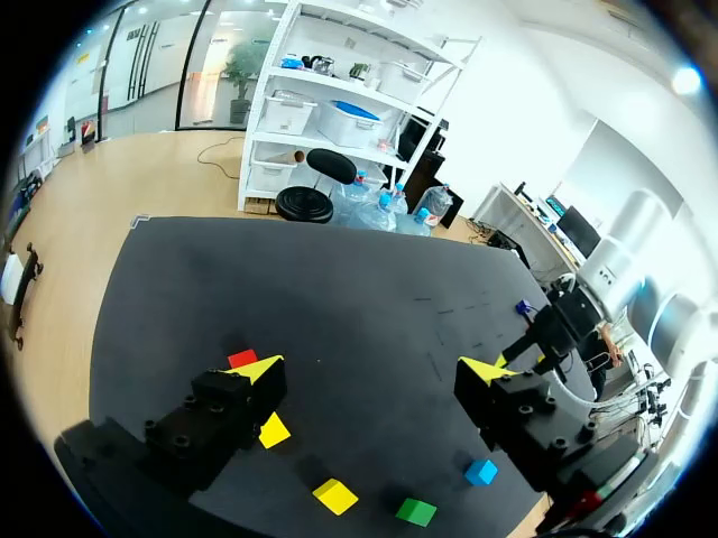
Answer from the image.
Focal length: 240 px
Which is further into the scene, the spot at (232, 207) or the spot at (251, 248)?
The spot at (232, 207).
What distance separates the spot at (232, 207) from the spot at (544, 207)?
341 centimeters.
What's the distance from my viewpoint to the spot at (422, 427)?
26 centimeters.
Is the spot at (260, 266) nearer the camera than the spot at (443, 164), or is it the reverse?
The spot at (260, 266).
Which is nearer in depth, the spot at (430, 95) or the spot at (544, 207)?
The spot at (430, 95).
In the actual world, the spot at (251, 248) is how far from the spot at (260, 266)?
4 centimeters.
